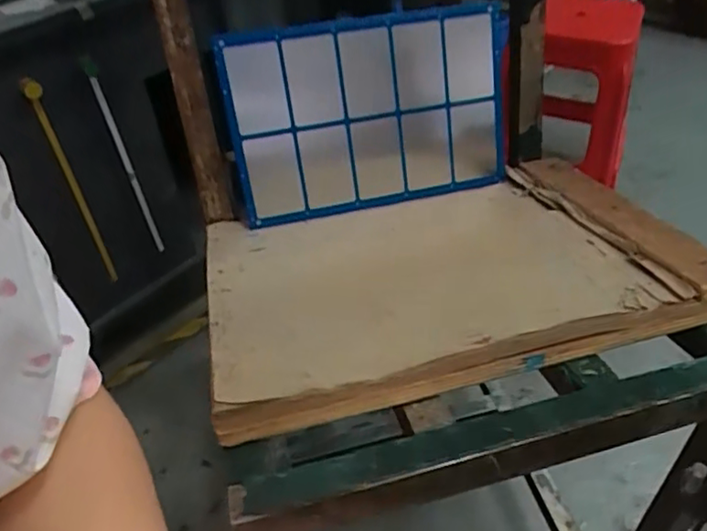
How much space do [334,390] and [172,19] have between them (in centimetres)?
36.4

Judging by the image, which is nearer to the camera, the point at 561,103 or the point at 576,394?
the point at 576,394

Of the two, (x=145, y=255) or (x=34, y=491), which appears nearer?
(x=34, y=491)

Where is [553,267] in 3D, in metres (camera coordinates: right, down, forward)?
(0.165, 0.002, 0.496)

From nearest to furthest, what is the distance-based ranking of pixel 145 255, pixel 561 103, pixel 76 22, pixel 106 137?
1. pixel 76 22
2. pixel 106 137
3. pixel 145 255
4. pixel 561 103

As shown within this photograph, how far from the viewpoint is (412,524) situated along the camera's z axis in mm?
935

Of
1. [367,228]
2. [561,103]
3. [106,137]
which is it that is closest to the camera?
[367,228]

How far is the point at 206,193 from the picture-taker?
2.114 feet

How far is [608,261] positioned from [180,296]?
2.759 ft

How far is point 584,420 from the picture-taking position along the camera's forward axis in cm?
39.7

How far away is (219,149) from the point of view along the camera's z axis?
627 mm

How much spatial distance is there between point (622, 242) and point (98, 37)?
0.783 metres

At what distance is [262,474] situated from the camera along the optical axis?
39.2 cm

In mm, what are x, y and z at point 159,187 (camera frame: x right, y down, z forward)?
(-332, -135, 1086)

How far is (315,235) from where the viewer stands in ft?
2.047

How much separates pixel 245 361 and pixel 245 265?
142 mm

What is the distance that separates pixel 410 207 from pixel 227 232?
0.190 meters

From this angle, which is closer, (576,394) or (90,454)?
(90,454)

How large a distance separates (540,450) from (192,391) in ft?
2.746

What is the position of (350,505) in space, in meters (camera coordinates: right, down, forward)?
(-0.001, 0.149, 0.382)

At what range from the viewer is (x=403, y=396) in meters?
0.426

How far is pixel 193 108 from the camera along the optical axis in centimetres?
60.2

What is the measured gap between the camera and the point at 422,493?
388 millimetres
